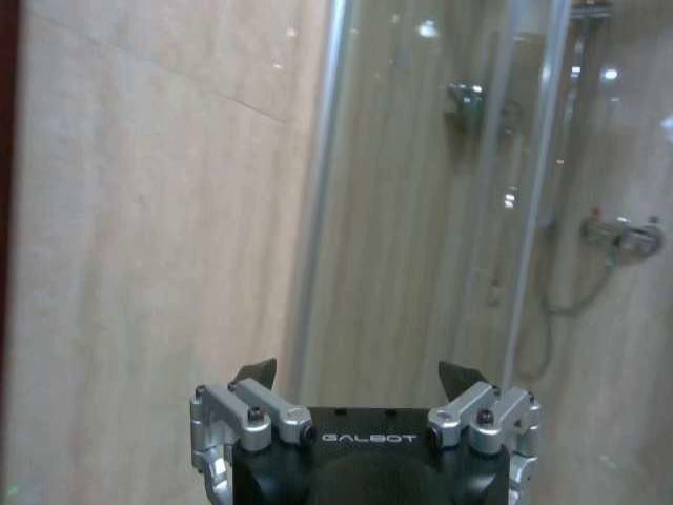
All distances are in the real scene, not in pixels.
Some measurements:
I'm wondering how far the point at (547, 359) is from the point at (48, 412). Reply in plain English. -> Going straight from the point at (48, 412) to the point at (547, 359) covers 132.6 cm.
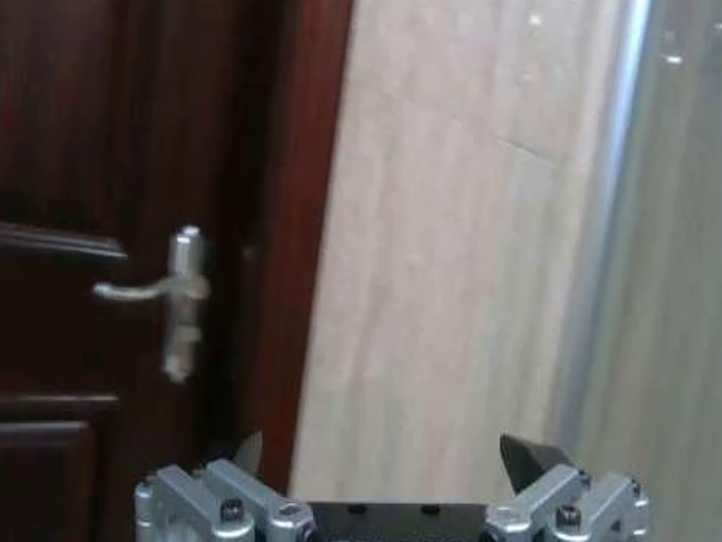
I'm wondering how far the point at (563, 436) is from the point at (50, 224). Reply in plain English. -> Going straight from the point at (50, 224) to the point at (563, 436) covers 74.8 cm.
